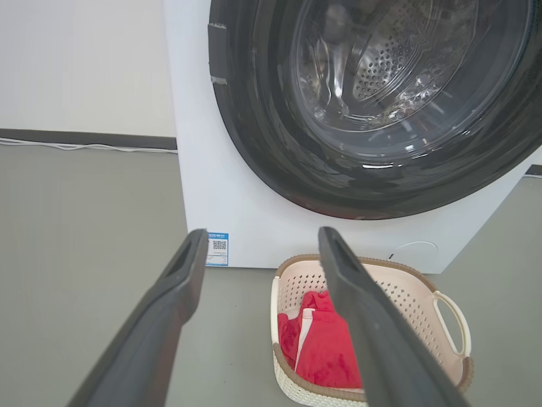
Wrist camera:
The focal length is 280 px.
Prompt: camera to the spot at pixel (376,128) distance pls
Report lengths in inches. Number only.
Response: 19.5

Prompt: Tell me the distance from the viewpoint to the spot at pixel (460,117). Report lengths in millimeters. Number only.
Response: 473

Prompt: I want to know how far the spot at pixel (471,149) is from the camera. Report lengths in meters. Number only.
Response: 0.472

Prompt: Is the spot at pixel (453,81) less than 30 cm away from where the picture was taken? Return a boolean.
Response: False

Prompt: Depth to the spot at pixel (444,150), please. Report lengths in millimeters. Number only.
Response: 484

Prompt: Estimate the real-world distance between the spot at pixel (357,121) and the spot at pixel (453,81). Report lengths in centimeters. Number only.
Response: 16.0

